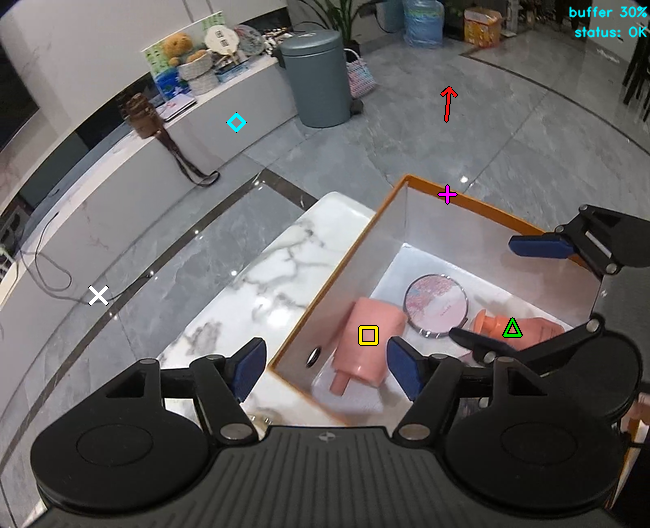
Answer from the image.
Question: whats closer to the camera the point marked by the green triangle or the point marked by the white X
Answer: the point marked by the green triangle

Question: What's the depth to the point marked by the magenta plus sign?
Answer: roughly 25.2 cm

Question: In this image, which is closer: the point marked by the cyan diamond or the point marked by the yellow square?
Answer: the point marked by the yellow square

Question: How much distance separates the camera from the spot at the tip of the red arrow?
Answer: roughly 125.3 cm

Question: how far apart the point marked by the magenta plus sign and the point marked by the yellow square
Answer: roughly 14.3 cm

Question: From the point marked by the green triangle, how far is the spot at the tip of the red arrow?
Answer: roughly 147.2 cm

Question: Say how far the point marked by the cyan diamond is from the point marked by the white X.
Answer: roughly 90.2 cm

